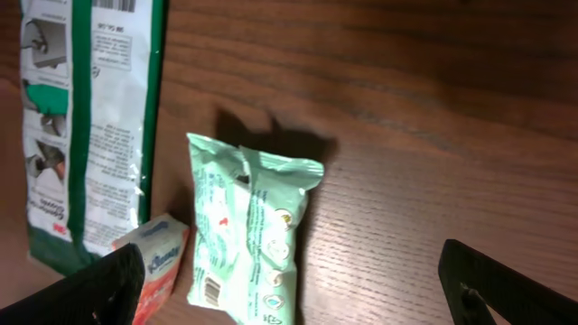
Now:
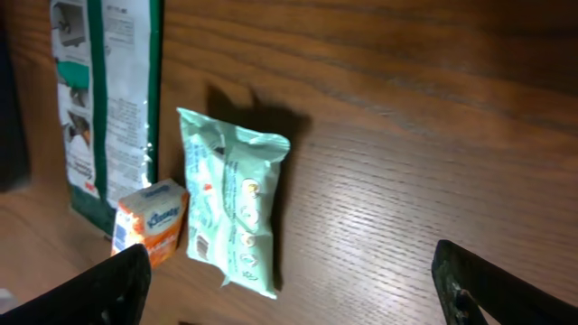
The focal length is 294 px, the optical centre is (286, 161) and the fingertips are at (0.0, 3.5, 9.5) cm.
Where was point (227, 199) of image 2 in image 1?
[251, 233]
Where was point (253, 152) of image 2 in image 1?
[282, 179]
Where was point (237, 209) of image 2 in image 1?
[264, 245]
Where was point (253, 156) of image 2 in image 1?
[284, 184]
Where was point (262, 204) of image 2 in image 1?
[292, 237]
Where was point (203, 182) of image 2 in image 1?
[218, 216]
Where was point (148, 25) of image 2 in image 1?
[148, 45]
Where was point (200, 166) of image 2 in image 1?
[214, 198]
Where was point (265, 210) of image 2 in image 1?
[294, 244]
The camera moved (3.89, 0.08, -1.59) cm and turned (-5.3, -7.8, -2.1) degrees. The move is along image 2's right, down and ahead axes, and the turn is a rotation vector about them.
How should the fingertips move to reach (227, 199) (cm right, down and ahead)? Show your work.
Same point in image 1: (251, 233)
Lens distortion: small
Without the rotation = (251, 233) rotated by (5.3, 7.8, 2.1) degrees = (289, 204)
Disparity in x = 289 − 227 = 62 px
Pixels from centre = 289 − 286 = 3 px
Depth = (focal length × move right − pixels from centre × move ahead) / disparity = (294 × 3.89 − 3 × (-1.59)) / 62 = (1143.66 − (-4.77)) / 62 = 1148.43 / 62 = 18.5 cm
Right of the camera = (x − centre x) × depth / focal length = (227 − 286) × 18.5 / 294 = -3.7 cm
Down from the camera = (y − centre y) × depth / focal length = (199 − 161) × 18.5 / 294 = 2.4 cm
From the fingertips = (right, down, depth) − fingertips = (-3.7, 2.4, 18.5) − (0.0, 3.5, 9.5) = (-3.7, -1.1, 9.0) cm
Between the fingers? no
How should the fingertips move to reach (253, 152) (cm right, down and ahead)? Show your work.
Same point in image 1: (282, 179)
Lens distortion: small
Without the rotation = (282, 179) rotated by (5.3, 7.8, 2.1) degrees = (322, 152)
Disparity in x = 322 − 253 = 69 px
Pixels from centre = 322 − 286 = 36 px
Depth = (focal length × move right − pixels from centre × move ahead) / disparity = (294 × 3.89 − 36 × (-1.59)) / 69 = (1143.66 − (-57.24)) / 69 = 1200.9 / 69 = 17.4 cm
Right of the camera = (x − centre x) × depth / focal length = (253 − 286) × 17.4 / 294 = -2.0 cm
Down from the camera = (y − centre y) × depth / focal length = (152 − 161) × 17.4 / 294 = -0.5 cm
From the fingertips = (right, down, depth) − fingertips = (-2.0, -0.5, 17.4) − (0.0, 3.5, 9.5) = (-2.0, -4.0, 7.9) cm
Between the fingers? no
